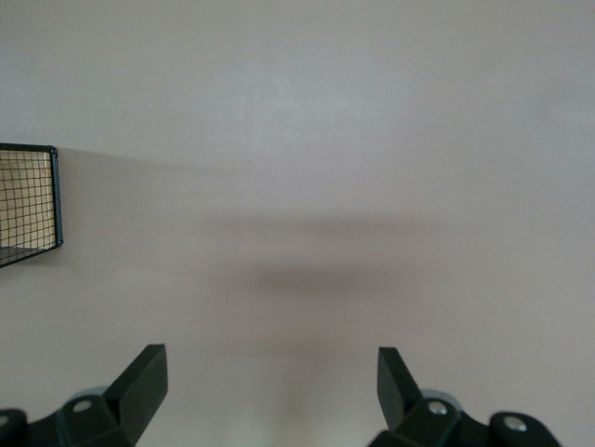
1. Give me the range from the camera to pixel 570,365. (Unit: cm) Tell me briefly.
The camera sees pixel 570,365 at a depth of 60.0 cm.
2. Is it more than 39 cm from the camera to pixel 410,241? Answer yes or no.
yes
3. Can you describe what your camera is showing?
My two black gripper fingers reach in from the bottom of the view over a plain, pale grey surface with soft reflections, and part of a black wire mesh object shows at the left edge.
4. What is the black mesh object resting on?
the pale grey surface
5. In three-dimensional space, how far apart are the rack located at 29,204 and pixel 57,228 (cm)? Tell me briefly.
The distance from the rack located at 29,204 to pixel 57,228 is 5.5 cm.
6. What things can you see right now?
a black wire mesh object, a pale surface, my gripper fingers
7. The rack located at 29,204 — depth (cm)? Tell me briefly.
The range from the camera to the rack located at 29,204 is 52.7 cm.
